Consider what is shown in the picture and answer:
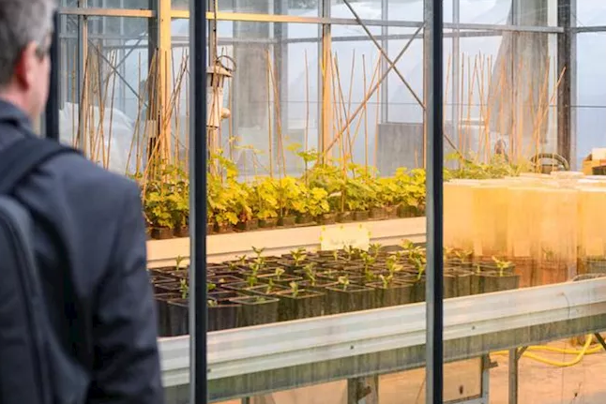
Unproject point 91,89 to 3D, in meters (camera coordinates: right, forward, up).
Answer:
(-0.51, 3.33, 0.27)

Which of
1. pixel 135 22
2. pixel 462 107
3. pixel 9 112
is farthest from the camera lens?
pixel 462 107

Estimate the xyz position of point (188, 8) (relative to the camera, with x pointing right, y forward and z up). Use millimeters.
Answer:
(-279, 3340, 469)

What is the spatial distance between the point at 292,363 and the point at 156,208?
22.8 inches

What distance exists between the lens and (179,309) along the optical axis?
11.0 ft

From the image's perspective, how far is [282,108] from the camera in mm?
3571

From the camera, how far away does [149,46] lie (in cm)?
331

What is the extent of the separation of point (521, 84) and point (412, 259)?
2.24ft

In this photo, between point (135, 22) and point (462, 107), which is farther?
point (462, 107)

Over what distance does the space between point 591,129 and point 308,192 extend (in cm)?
116

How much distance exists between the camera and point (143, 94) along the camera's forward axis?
336 centimetres

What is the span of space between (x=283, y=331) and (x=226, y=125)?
0.58m

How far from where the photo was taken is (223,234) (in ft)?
11.4

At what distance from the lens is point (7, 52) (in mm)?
1612

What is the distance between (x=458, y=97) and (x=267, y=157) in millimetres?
687

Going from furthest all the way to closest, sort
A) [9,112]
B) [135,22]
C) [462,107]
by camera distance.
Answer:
[462,107]
[135,22]
[9,112]

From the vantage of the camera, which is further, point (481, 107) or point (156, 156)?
point (481, 107)

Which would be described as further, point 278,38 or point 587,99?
point 587,99

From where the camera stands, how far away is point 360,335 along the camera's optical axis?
378cm

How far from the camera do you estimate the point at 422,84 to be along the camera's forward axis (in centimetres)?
385

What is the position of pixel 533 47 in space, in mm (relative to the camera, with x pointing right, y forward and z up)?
(707, 4177, 475)

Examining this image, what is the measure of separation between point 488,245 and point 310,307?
67 cm

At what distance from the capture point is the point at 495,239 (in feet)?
13.4
